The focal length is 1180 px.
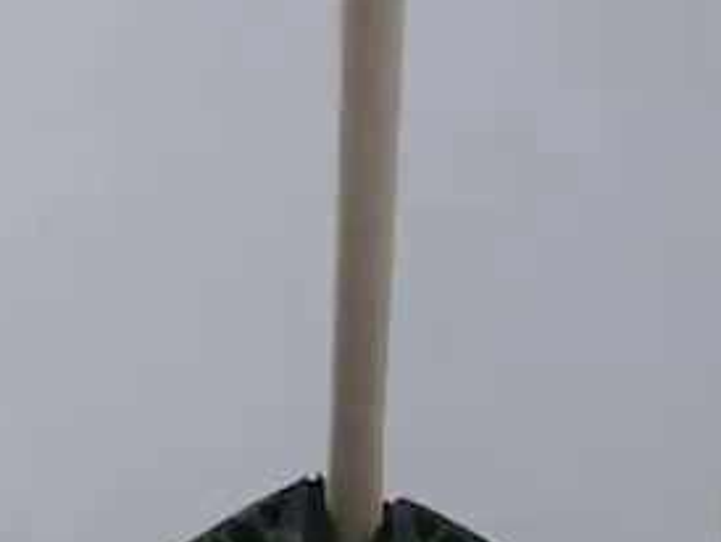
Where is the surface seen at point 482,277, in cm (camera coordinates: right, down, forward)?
(6.4, 0.3, 61.7)

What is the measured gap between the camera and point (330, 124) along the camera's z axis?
68.4 cm

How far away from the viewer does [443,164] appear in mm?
645

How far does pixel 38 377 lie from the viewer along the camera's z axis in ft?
2.320

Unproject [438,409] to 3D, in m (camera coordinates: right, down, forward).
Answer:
(0.040, 0.071, 0.605)

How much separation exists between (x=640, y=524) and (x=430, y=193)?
0.686ft

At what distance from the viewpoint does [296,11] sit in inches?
28.35

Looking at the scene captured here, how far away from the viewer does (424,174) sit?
25.49 inches

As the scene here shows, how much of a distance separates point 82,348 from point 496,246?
253 millimetres

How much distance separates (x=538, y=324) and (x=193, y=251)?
0.700 feet

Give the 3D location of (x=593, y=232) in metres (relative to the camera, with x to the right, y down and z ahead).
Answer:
(0.119, -0.020, 0.602)

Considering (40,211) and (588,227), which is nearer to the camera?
(588,227)

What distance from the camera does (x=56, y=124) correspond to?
2.497 feet

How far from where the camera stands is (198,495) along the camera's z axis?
0.644 m

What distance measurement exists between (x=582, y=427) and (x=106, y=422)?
27.4cm

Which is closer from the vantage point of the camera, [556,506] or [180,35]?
[556,506]

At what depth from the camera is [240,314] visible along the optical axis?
668mm

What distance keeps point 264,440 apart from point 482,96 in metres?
0.222

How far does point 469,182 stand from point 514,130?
3.7cm

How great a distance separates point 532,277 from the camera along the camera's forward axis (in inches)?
23.86
